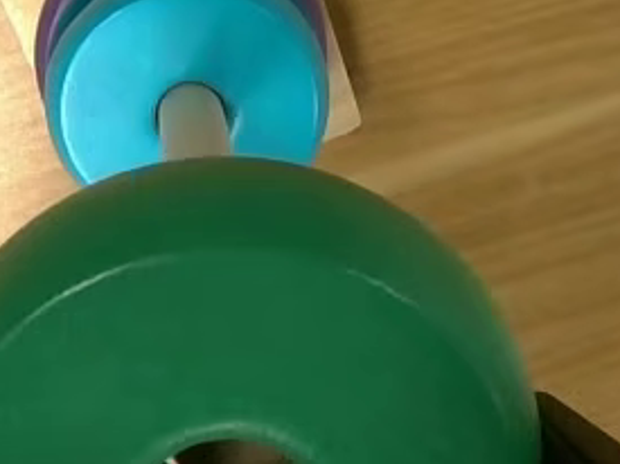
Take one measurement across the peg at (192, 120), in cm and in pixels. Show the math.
Actual size ≈ 1.4 cm
Opposite edges: (159, 124), (226, 117)
Size in the image = √((226 − 159)² + (124 − 117)²) = 67 px
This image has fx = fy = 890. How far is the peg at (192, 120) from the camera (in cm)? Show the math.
Distance = focal length × actual size / size in the image = 890 × 1.4 / 67 = 18.6 cm
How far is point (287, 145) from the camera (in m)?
0.20
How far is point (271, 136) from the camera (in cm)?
20.0
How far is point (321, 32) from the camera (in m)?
0.23
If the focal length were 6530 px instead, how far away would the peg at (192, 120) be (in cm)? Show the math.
Distance = focal length × actual size / size in the image = 6530 × 1.4 / 67 = 136.4 cm
